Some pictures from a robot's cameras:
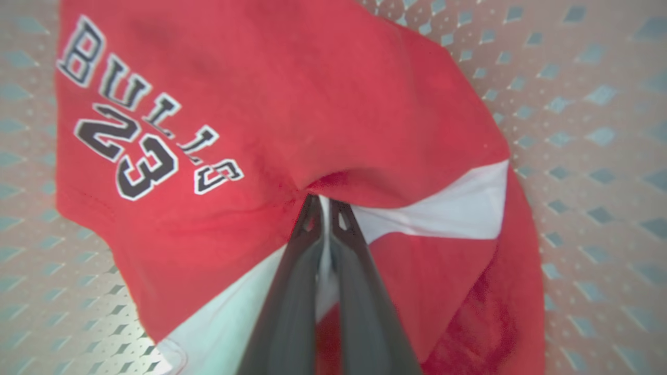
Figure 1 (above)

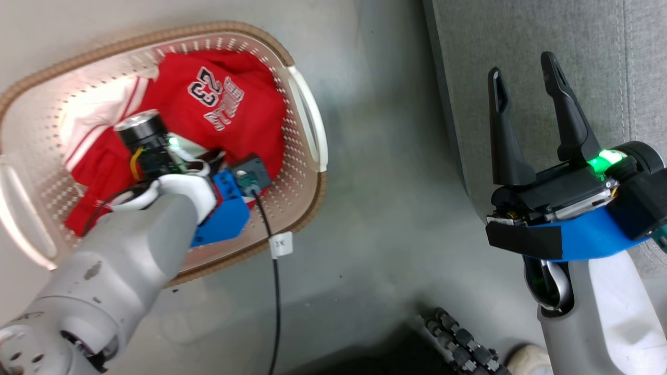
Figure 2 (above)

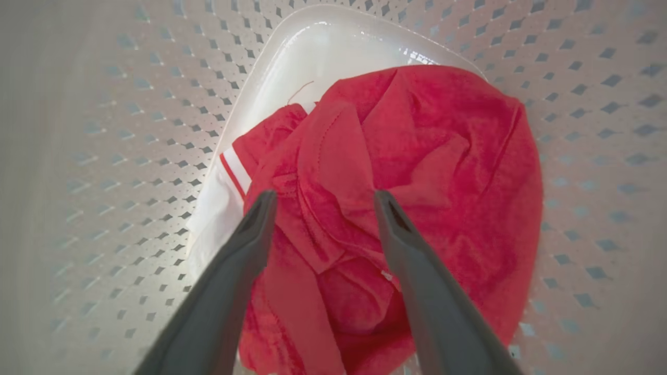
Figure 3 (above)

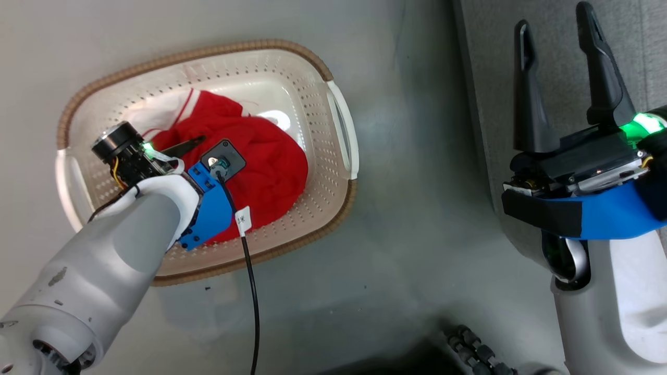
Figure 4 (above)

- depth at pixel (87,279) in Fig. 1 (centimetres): 13.9
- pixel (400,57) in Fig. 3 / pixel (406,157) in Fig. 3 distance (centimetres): 8.6
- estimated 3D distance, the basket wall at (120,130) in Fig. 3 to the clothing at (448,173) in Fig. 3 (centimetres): 18.0
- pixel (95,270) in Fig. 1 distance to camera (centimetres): 14.4
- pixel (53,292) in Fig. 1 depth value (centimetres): 12.2
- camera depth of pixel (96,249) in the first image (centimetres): 14.4
